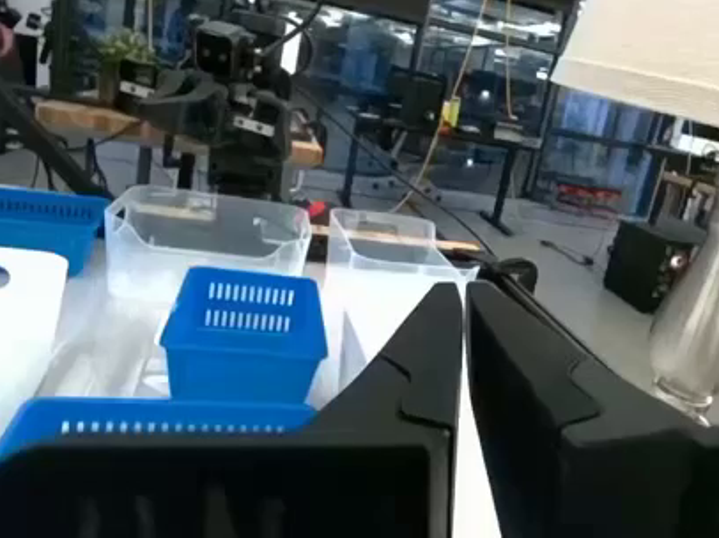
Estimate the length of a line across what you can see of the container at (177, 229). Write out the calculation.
Actual span ≈ 18.7 cm
Edges: (107, 240), (303, 264)
Span in pixels = √((303 − 107)² + (264 − 240)²) = 197 px
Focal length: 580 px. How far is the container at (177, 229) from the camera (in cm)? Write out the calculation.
Distance = focal length × actual span / span in pixels = 580 × 18.7 / 197 = 55.1 cm
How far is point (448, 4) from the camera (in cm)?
457.2
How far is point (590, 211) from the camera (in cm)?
511.1
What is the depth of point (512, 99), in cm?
482.2
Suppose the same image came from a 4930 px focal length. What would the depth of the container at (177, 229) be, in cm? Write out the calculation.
Distance = focal length × actual span / span in pixels = 4930 × 18.7 / 197 = 468.0 cm
